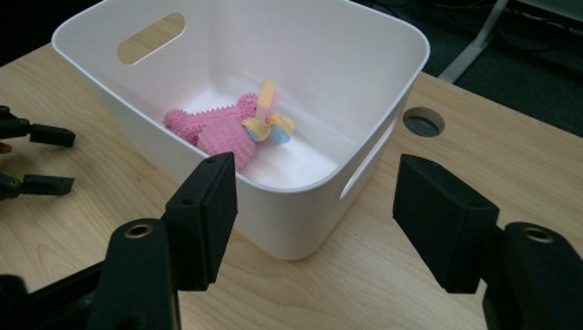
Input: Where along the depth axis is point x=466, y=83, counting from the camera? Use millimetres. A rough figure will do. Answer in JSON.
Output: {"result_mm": 1362}
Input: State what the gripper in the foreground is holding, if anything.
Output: Nothing, its jaws are open
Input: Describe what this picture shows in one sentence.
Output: Open black gripper jaws are in front of a white plastic bin on a wooden desk, with a pink bumpy object and a small pastel-coloured item inside the bin.
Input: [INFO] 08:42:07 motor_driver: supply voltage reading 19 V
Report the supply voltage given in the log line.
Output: 19 V
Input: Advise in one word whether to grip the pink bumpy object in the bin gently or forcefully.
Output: Gently
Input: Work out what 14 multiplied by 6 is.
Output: 84
